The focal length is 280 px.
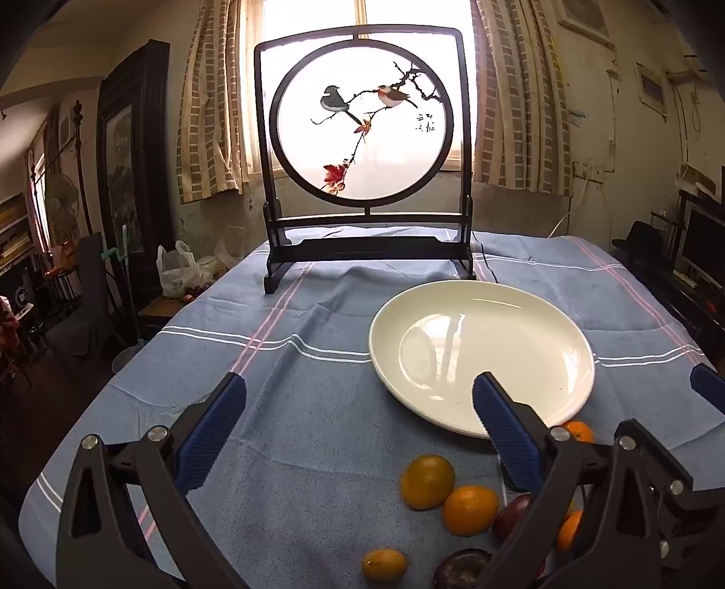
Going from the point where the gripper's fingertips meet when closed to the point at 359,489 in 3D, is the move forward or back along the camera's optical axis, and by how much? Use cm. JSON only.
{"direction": "forward", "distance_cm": 4.1}

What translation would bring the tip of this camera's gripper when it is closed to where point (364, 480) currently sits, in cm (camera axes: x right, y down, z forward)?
(0.4, 10.3, 4.8)

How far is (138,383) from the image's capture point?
254 millimetres

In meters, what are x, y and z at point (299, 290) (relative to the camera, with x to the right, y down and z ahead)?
(-0.096, -0.013, 0.450)

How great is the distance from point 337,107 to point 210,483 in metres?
0.508

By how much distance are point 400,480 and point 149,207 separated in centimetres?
152.6

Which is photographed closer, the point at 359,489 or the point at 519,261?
the point at 359,489

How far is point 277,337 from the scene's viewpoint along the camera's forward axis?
1.124 feet

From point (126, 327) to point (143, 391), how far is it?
173.3 centimetres

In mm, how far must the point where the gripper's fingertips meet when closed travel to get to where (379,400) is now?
137

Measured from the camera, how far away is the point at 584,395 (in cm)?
17.8

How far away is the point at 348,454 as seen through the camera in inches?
7.87

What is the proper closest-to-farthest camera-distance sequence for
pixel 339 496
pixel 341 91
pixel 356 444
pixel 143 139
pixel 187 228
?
pixel 339 496, pixel 356 444, pixel 341 91, pixel 143 139, pixel 187 228

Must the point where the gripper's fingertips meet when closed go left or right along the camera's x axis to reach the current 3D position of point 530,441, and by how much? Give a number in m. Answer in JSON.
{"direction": "right", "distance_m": 0.052}

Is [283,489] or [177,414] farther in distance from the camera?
[177,414]

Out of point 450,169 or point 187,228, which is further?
point 187,228

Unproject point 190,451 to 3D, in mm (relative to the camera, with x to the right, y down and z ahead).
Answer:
(-49, 45, 61)

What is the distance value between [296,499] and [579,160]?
56.48 inches

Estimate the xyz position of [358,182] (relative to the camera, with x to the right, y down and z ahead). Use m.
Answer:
(0.000, -0.191, 0.434)

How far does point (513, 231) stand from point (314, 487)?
4.003ft

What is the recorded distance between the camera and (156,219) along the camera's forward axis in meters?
1.129

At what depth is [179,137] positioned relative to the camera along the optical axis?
2.740 feet

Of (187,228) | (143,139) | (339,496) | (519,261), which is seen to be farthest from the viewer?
(187,228)

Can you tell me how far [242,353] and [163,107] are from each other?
61.66 inches

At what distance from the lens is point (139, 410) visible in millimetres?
220

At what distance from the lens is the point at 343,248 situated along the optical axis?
1.613ft

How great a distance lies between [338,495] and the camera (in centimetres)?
16.7
